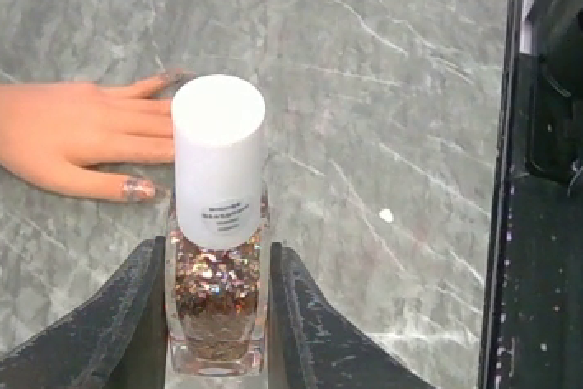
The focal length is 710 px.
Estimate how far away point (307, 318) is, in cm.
10.3
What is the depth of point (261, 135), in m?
0.117
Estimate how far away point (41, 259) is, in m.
0.447
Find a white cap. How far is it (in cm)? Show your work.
Location: (218, 103)
Edges: (175, 161), (262, 161)
Apparent size = 262 − 175 = 87 px
Physical size ≈ 1.5 cm
Depth = focal length × physical size / apparent size = 710 × 1.5 / 87 = 12.2 cm
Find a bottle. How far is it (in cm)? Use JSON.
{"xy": [218, 210], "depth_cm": 12.4}
